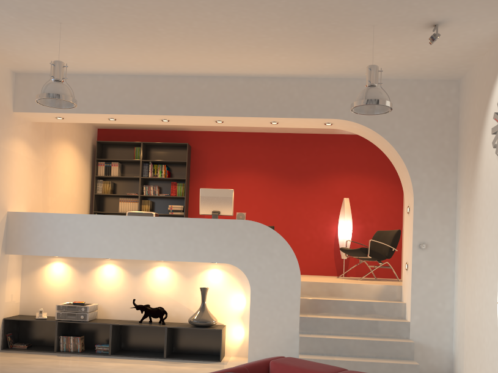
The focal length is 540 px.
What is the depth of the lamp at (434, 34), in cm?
500.0
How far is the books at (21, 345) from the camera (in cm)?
694.8
